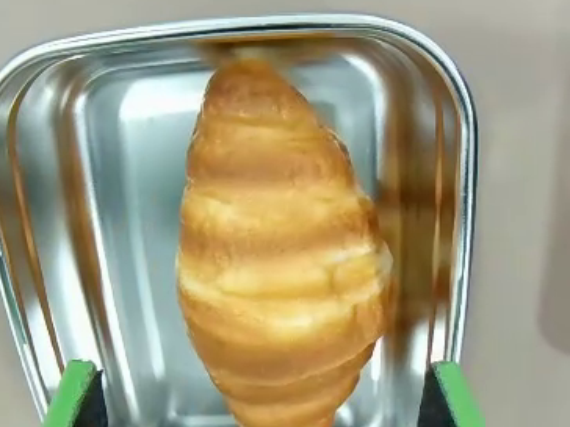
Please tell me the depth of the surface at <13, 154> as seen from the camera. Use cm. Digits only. 14.3
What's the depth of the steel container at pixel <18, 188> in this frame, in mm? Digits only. 147
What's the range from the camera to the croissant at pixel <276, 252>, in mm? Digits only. 156
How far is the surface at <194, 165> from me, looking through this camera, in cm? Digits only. 15.9
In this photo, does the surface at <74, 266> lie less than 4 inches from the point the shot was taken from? nope
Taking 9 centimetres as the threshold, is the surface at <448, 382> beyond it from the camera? yep
